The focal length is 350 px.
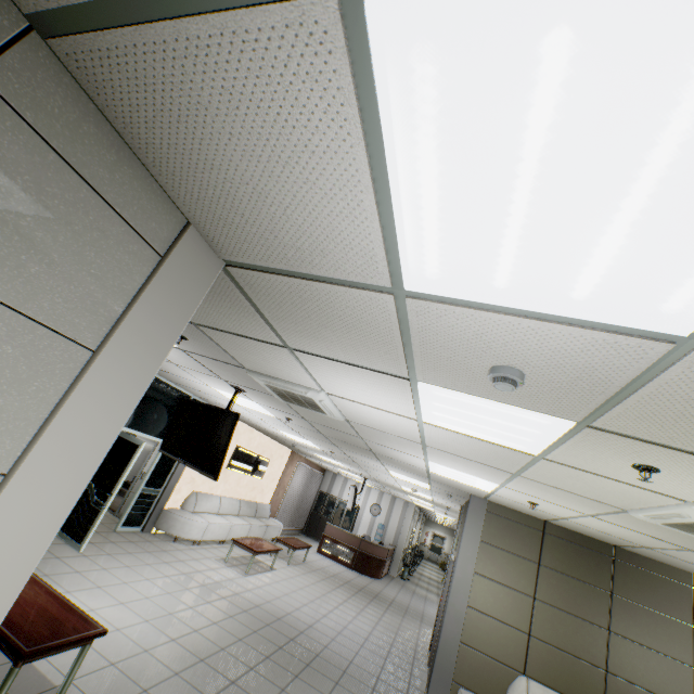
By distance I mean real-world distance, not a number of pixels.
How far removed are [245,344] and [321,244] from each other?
6.17ft

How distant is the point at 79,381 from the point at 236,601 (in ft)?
23.4

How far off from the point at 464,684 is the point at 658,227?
702 centimetres

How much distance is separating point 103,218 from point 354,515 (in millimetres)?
18210

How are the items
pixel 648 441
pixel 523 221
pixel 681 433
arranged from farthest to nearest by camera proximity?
pixel 648 441, pixel 681 433, pixel 523 221

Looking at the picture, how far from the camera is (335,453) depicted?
9.01 metres

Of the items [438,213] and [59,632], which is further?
[59,632]

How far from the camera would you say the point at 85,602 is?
4633 millimetres

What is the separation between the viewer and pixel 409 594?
13.5 metres

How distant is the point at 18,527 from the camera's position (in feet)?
4.05

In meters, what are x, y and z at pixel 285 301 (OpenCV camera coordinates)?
(-0.35, -0.26, 1.99)

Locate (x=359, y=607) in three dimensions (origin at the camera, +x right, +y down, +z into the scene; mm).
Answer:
(333, 6970, 9273)

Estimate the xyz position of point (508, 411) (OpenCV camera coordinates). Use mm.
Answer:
(1037, 415, 2234)

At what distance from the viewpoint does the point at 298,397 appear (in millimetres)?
3986

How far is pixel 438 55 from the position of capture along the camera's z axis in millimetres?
703

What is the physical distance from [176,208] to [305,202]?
72cm

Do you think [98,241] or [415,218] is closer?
[415,218]

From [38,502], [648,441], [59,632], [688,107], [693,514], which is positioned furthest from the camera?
[59,632]

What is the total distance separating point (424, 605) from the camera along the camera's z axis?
41.7 ft

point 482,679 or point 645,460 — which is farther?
point 482,679

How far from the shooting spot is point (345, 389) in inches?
126

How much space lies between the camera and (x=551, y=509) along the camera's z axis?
477cm

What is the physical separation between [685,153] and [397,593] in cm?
1547
